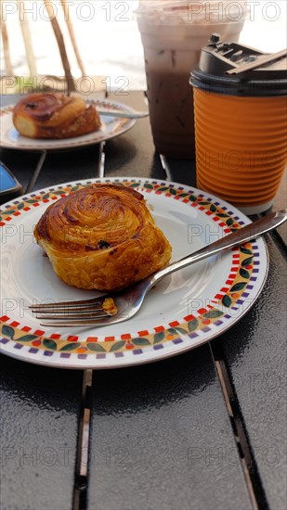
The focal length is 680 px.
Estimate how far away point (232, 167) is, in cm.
55.1
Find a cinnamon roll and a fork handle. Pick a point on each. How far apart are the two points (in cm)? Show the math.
Cinnamon roll: pixel (102, 237), depth ~ 46.4 cm
Fork handle: pixel (226, 243), depth ~ 48.0 cm
Gap in the image plane ~ 8.6 cm
Depth gap = 48.0 - 46.4 = 1.6 cm
Distance = sqrt(gap in the image plane**2 + depth gap**2) = sqrt(8.6**2 + 1.6**2) = 8.7 cm
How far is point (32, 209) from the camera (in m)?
0.543
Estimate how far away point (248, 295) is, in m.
0.433
